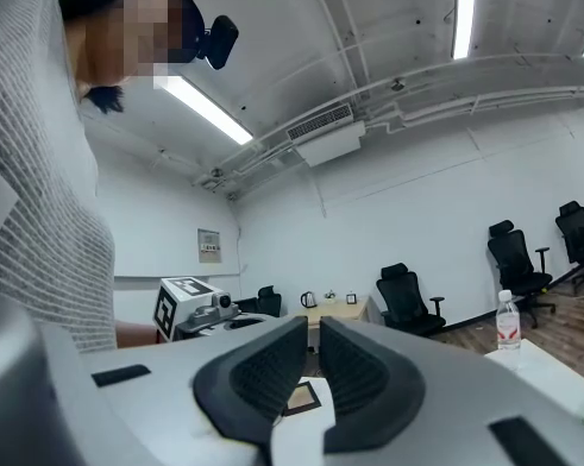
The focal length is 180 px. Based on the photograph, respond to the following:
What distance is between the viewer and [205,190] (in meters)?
3.197

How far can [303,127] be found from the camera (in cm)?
221.4

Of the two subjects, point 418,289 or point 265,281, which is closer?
point 418,289

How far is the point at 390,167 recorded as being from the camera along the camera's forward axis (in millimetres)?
2408

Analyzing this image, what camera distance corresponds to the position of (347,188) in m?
2.707

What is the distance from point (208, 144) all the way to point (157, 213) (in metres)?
1.301

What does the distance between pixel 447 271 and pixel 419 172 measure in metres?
1.461

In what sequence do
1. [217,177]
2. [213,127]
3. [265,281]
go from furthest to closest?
[265,281] → [217,177] → [213,127]

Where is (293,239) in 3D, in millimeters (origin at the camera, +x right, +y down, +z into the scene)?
(19, 111, 3043)

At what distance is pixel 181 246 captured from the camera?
2.521m

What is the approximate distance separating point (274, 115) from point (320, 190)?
1.404 m

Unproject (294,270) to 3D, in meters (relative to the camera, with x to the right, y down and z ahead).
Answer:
(0.036, 0.618, 2.934)

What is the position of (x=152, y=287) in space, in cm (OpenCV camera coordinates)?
(-181.8, 69.9, 201.4)

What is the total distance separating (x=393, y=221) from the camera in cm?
230.4

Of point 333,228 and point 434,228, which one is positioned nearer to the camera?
point 434,228

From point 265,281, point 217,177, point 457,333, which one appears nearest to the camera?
point 457,333

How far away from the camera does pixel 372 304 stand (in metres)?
2.267

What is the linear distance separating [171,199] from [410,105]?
389.9cm

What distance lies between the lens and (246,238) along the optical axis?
11.668ft

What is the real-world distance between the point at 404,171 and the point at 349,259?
5.162 ft

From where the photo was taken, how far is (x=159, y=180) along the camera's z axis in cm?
240.8

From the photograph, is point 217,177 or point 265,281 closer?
point 217,177

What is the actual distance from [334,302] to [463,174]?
104.38 inches
